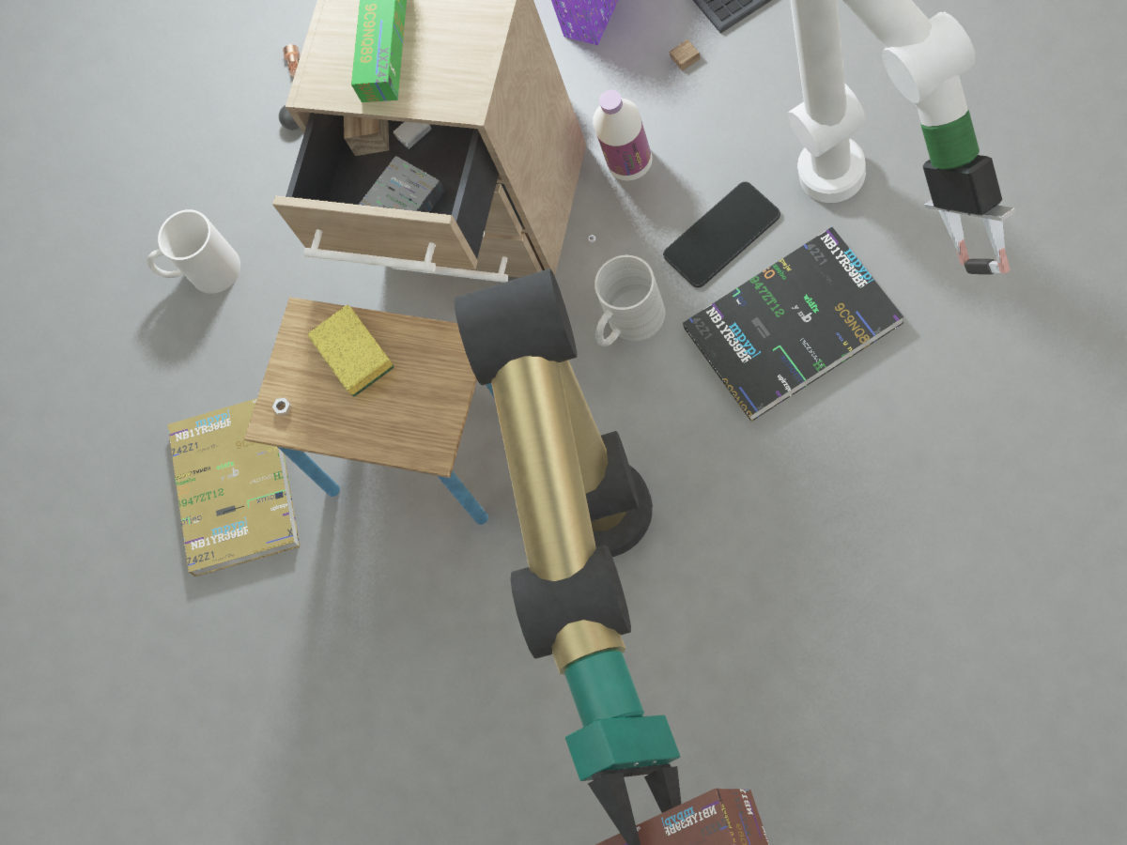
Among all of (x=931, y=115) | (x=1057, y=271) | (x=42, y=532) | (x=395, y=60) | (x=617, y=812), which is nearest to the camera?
(x=617, y=812)

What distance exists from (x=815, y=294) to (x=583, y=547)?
617 millimetres

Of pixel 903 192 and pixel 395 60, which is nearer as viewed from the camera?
pixel 395 60

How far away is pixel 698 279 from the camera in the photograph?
2.282 m

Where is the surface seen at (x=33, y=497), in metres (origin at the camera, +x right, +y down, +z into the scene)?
(-0.758, 0.107, 2.376)

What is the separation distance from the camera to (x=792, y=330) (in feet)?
7.266

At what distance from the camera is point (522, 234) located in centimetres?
221.5

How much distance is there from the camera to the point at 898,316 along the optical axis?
7.192 feet

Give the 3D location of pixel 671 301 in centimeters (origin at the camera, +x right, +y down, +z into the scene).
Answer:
(14.8, -16.6, 228.7)

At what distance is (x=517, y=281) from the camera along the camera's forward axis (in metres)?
1.786

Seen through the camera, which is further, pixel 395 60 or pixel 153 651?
pixel 153 651

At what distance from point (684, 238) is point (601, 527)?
442mm

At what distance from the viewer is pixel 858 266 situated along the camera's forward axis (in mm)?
2228

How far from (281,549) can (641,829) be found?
2.523ft

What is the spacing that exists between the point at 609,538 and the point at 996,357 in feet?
1.831

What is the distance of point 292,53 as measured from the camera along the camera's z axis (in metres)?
2.532

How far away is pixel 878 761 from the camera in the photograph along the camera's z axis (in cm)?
202.1
